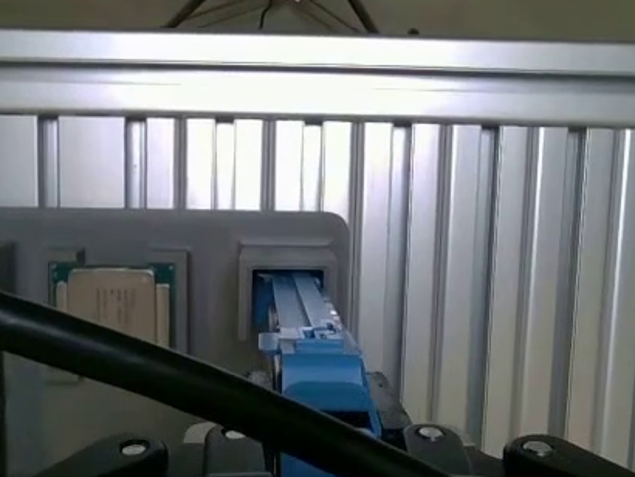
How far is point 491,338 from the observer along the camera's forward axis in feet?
0.955

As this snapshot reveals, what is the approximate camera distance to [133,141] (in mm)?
270

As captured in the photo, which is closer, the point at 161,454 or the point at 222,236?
the point at 161,454

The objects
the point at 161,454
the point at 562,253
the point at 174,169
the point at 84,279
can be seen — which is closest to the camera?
the point at 161,454

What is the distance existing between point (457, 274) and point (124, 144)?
0.163 m

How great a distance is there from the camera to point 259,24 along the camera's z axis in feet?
3.317

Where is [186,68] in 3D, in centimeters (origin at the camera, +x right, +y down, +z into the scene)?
(-5.9, -7.6, 26.9)

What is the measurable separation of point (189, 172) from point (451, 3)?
1.016 metres

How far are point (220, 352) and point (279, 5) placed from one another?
33.47 inches

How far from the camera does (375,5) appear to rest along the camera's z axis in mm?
1136

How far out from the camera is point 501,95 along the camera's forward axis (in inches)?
11.12

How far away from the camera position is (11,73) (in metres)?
0.261

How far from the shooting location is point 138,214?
266mm

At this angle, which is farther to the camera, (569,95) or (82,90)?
(569,95)

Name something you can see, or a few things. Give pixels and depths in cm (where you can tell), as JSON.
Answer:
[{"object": "holder", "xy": [211, 234], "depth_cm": 26.7}, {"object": "square silver processor chip", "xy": [112, 302], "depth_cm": 25.2}, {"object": "black cable", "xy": [85, 349]}]

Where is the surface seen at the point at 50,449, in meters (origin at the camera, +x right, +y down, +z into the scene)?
(-0.123, 0.098, 0.272)

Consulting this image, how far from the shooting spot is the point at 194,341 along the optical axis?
268 millimetres

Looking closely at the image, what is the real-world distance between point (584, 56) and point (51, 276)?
0.843 ft
